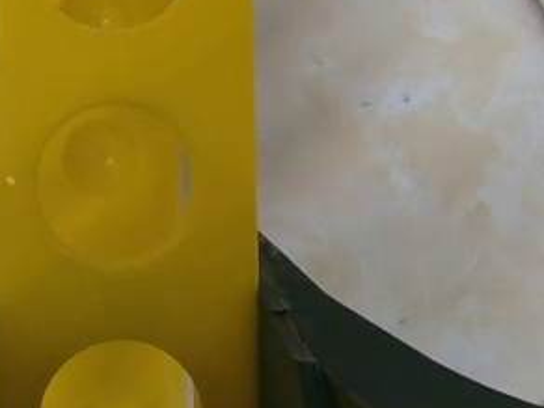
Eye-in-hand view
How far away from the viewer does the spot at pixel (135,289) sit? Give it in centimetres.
11 centimeters.
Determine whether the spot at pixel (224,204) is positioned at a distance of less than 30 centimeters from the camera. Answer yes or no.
Yes.
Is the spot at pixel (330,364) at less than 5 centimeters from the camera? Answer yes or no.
No.
